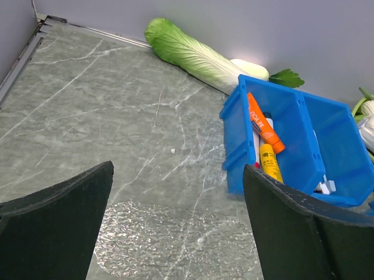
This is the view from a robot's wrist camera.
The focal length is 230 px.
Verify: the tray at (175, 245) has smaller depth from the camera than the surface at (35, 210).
No.
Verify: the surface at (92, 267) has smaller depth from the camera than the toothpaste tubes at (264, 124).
Yes.
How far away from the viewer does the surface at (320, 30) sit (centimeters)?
55.7 cm.
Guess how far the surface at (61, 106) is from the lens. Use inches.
17.7 in.
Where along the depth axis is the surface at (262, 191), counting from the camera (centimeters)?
10.9 cm.
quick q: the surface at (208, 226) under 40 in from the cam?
Yes.
